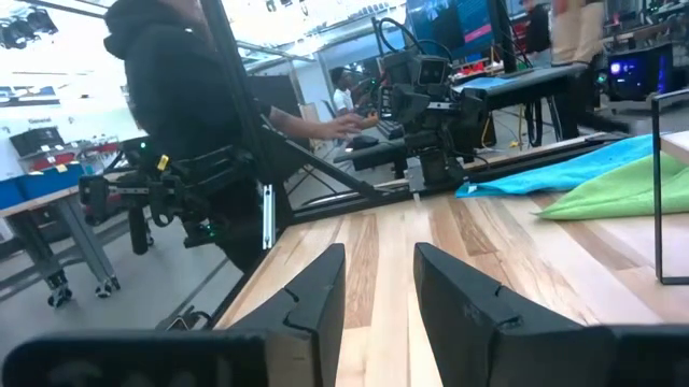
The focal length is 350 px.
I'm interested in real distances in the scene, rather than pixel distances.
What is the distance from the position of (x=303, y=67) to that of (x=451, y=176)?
501.7cm

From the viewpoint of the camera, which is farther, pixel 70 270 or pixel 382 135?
pixel 70 270

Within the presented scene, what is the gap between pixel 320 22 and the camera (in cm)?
508.7

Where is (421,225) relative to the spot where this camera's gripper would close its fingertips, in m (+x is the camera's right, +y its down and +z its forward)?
(0.124, 0.033, 0.517)

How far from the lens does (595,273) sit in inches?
14.88

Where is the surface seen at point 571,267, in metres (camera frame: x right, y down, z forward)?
(0.259, 0.082, 0.399)

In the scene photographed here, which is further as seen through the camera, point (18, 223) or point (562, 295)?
point (18, 223)

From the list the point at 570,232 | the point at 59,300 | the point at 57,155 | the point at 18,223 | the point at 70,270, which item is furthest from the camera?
the point at 70,270

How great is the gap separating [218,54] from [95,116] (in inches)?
169.66

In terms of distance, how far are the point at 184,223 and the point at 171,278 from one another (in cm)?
280.2

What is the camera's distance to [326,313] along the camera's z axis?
66mm

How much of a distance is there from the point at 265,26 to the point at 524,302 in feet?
19.017

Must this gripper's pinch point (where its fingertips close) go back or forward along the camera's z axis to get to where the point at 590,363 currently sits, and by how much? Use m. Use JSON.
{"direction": "back", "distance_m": 0.070}

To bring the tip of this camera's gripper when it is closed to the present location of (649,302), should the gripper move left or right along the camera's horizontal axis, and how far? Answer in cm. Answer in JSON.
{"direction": "right", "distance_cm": 27.0}

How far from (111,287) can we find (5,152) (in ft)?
5.903

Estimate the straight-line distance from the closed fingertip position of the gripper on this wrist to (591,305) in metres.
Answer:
0.335

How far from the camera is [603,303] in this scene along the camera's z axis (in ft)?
1.099

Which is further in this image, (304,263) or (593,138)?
(593,138)

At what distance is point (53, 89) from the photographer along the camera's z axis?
12.686 ft

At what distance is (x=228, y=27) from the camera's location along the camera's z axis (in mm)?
725

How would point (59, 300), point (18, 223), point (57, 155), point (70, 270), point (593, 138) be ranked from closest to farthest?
point (593, 138), point (18, 223), point (59, 300), point (57, 155), point (70, 270)

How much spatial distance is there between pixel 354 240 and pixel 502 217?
0.255 metres

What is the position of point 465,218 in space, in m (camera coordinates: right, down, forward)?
(0.205, 0.039, 0.598)

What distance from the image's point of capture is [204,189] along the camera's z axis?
87.7 cm

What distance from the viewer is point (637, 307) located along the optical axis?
0.319m

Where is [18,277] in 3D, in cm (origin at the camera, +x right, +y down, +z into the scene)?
(-295.2, 73.7, 313.1)

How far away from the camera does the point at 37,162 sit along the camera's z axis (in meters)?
3.704
